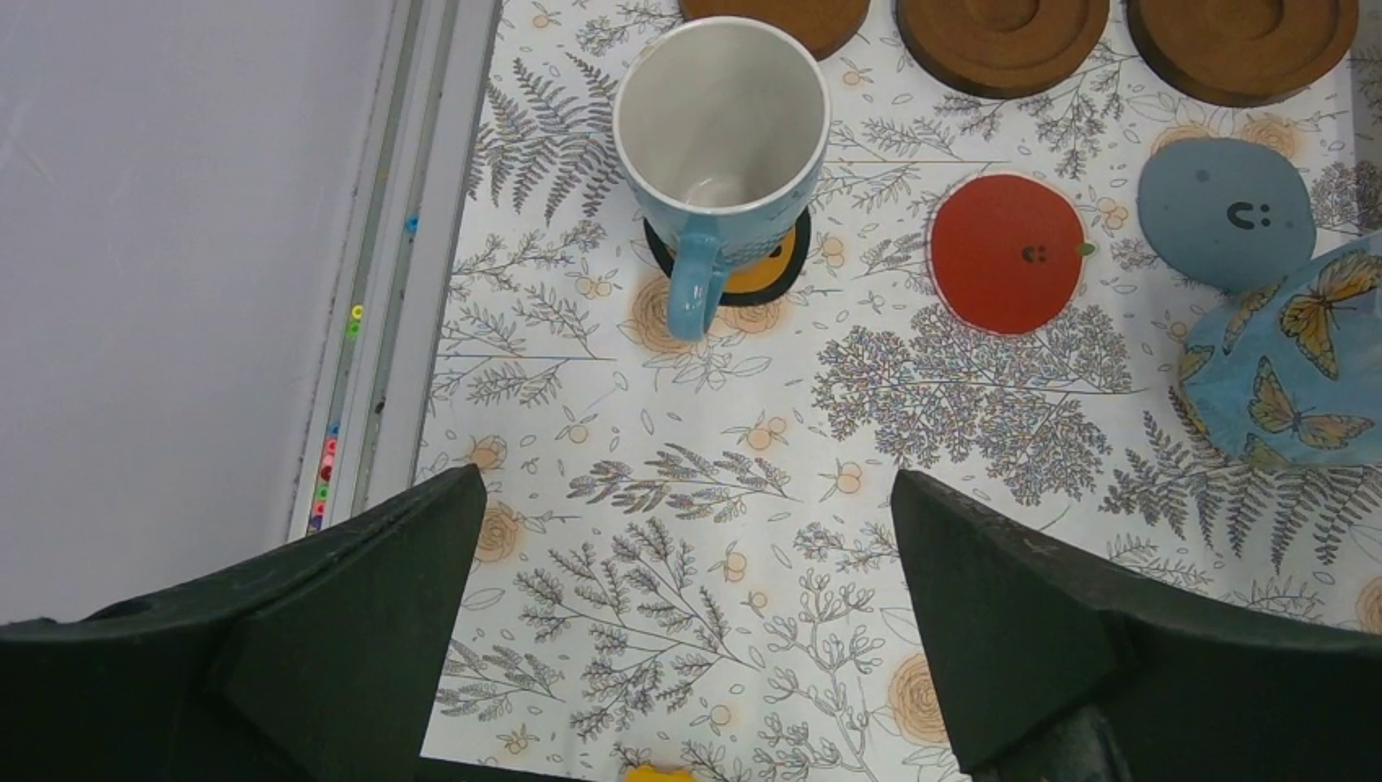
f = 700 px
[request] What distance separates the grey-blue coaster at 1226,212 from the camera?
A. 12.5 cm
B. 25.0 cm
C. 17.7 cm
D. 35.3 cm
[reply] D
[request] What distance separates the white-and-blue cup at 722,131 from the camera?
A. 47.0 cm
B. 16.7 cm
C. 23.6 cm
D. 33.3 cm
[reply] D
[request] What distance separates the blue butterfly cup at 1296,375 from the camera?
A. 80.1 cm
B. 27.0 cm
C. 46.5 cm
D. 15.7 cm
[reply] B
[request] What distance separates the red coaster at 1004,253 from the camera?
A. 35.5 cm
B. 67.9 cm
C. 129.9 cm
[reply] A
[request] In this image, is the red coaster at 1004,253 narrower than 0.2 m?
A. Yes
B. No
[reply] A
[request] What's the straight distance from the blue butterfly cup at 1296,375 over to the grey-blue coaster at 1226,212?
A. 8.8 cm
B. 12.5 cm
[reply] B
